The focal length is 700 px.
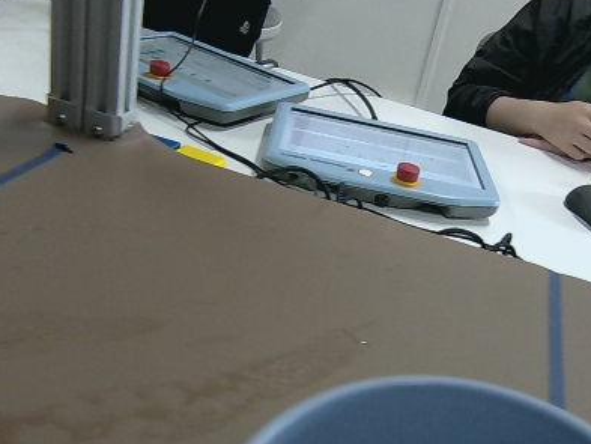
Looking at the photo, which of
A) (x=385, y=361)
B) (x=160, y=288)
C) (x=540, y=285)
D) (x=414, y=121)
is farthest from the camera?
(x=414, y=121)

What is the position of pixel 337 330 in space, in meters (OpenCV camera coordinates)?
(0.026, 0.066, 0.423)

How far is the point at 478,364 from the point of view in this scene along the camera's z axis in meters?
0.417

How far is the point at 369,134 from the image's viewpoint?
3.142 ft

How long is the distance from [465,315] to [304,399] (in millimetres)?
153

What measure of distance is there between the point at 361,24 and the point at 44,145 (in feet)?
6.454

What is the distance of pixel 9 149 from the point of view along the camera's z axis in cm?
55.7

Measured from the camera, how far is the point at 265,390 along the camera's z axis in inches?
14.34

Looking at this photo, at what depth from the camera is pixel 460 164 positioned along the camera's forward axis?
0.924 meters

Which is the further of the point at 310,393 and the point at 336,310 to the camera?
the point at 336,310

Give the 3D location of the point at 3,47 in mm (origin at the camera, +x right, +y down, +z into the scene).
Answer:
(-425, -254, 1072)

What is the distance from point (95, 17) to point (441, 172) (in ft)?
1.602

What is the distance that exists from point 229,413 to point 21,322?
0.407 feet

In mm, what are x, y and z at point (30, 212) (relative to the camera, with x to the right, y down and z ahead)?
(-175, -6, 480)

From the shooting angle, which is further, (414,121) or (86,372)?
(414,121)

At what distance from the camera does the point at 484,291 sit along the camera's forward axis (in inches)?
19.64

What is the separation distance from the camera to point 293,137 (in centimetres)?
89.7

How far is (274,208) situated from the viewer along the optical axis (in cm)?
55.4

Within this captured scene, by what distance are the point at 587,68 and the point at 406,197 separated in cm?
60.5

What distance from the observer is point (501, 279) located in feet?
1.703

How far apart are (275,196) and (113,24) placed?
0.178m

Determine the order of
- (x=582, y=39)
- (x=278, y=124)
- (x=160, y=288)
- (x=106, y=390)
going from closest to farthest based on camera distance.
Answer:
(x=106, y=390)
(x=160, y=288)
(x=278, y=124)
(x=582, y=39)

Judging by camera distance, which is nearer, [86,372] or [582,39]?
[86,372]
